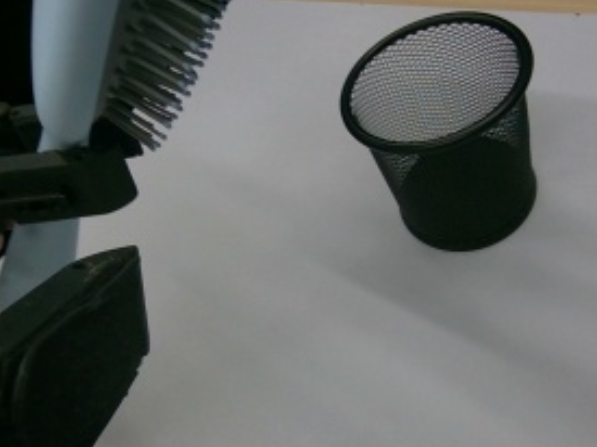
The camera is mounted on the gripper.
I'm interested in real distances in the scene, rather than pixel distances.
How far apart, point to point, are pixel (x=220, y=324) and pixel (x=226, y=291)? 2.4 centimetres
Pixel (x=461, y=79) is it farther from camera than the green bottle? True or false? not in this picture
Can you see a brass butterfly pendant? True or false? false
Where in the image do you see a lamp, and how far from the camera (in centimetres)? not found
Give me the depth of the bristles. 14.3 centimetres
